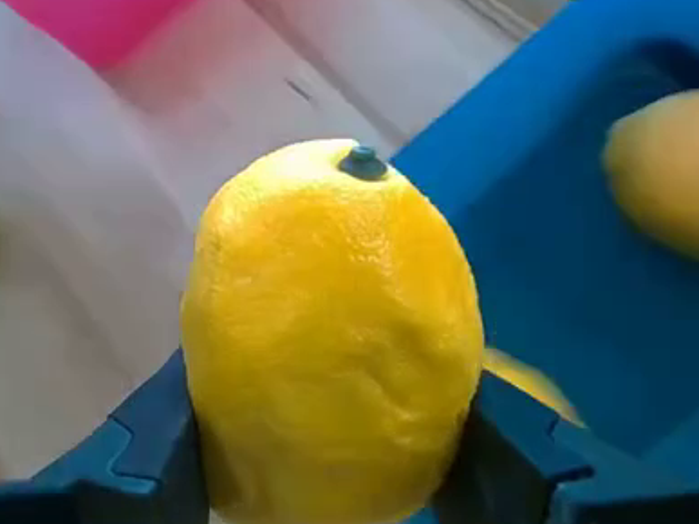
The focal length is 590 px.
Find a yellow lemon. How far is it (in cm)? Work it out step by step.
Location: (333, 331)
Edges: (184, 354), (480, 317)
Span in pixels = √((480 - 184)² + (354 - 317)²) = 298 px
True span ≈ 4.1 cm
Depth = focal length · true span / span in pixels = 590 · 4.1 / 298 = 8.1 cm
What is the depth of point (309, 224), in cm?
7.7
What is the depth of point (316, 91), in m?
0.264
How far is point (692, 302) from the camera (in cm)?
20.2
